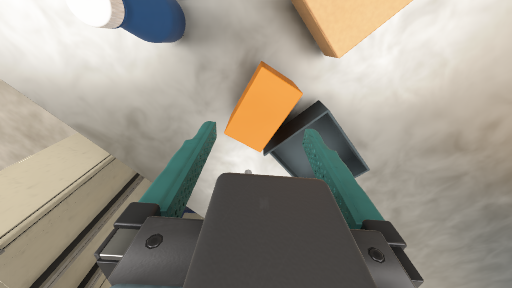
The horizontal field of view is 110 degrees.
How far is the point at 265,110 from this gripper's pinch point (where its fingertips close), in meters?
0.07

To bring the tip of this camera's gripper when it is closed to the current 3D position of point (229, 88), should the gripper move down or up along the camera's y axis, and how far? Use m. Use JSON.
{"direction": "up", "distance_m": 0.079}

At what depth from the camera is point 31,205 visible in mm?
433

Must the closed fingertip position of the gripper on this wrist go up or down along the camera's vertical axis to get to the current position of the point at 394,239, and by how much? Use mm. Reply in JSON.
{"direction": "down", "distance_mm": 47}

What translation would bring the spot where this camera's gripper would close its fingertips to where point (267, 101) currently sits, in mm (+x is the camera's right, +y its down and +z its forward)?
(10, -43, 56)

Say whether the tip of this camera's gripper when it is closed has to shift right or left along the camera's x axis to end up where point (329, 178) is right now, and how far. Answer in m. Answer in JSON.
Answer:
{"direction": "right", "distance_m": 0.040}

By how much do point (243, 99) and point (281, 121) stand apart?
57 millimetres

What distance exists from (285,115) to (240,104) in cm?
5.9

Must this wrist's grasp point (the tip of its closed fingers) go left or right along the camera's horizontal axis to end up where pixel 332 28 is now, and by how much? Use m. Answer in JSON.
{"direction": "right", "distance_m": 0.081}

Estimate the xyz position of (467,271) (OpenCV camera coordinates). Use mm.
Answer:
(638, 385, 546)

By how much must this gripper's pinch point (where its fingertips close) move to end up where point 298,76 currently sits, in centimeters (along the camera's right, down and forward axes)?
(6.2, -9.5, 11.2)

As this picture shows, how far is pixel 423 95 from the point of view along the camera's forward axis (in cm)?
29.1

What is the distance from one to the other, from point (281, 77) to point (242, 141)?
0.322 ft

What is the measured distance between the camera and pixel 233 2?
0.776 ft

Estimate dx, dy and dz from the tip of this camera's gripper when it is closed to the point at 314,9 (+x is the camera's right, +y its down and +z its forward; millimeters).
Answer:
(59, -134, 25)

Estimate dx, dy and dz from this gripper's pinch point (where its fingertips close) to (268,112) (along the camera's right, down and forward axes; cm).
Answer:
(1.2, -3.0, 6.3)

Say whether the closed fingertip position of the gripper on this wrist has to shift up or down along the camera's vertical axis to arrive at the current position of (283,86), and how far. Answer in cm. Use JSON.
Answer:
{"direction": "up", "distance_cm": 5.8}

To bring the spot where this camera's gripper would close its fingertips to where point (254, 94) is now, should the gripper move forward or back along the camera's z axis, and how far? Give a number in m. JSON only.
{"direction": "forward", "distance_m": 0.052}

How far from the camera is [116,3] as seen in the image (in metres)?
0.14

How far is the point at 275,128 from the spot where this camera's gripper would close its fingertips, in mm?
78
